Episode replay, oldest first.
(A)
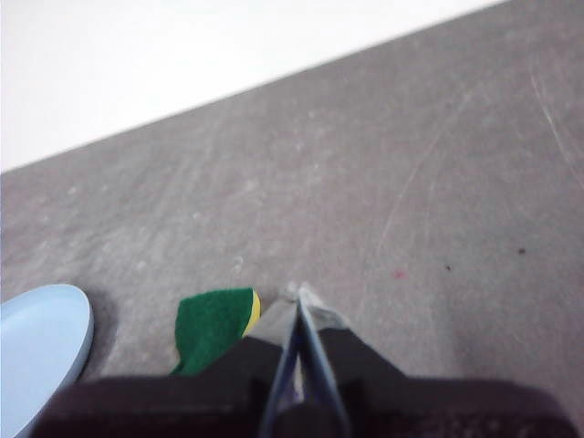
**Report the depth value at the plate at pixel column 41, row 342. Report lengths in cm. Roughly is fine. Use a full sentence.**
The camera sees the plate at pixel column 41, row 342 at a depth of 41 cm.

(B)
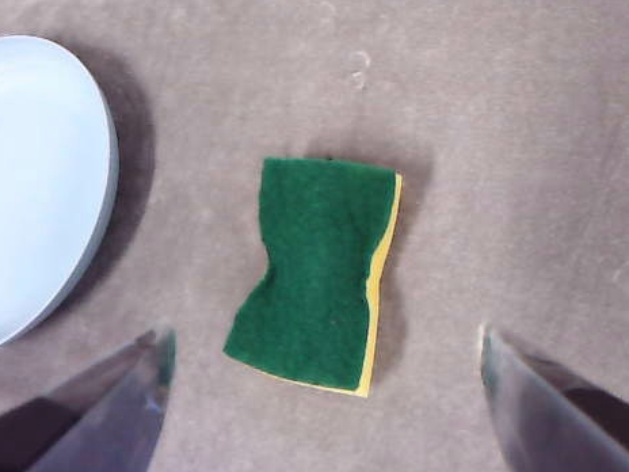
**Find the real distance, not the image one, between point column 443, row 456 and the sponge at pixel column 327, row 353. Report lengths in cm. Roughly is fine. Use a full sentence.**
The real-world distance between point column 443, row 456 and the sponge at pixel column 327, row 353 is approximately 7 cm.

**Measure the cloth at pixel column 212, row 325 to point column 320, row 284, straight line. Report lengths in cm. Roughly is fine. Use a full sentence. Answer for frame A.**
In the real scene, the cloth at pixel column 212, row 325 and point column 320, row 284 are separated by 10 cm, point to point.

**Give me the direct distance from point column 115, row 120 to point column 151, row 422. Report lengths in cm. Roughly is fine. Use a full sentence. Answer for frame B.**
A string stretched from point column 115, row 120 to point column 151, row 422 would measure 30 cm.

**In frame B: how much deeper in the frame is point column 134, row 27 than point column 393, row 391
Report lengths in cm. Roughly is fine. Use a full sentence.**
Relative to point column 393, row 391, point column 134, row 27 is further back by 10 cm.

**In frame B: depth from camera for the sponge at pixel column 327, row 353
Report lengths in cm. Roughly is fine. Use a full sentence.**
The camera sees the sponge at pixel column 327, row 353 at a depth of 26 cm.

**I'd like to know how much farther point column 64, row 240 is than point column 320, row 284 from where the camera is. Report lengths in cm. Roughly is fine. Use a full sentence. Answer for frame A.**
Behind point column 320, row 284, at a greater camera distance, sits point column 64, row 240, by 22 cm.

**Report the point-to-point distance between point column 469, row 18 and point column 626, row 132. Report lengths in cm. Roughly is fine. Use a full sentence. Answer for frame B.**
The vector from point column 469, row 18 to point column 626, row 132 has a length of 10 cm.

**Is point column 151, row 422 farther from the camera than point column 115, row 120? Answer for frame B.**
No.

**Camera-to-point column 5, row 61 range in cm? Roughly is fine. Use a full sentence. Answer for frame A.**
The estimated depth of point column 5, row 61 from the camera is 76 cm.

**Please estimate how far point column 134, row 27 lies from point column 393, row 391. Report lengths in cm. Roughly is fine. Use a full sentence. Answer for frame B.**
A straight line from point column 134, row 27 to point column 393, row 391 would be 27 cm long.

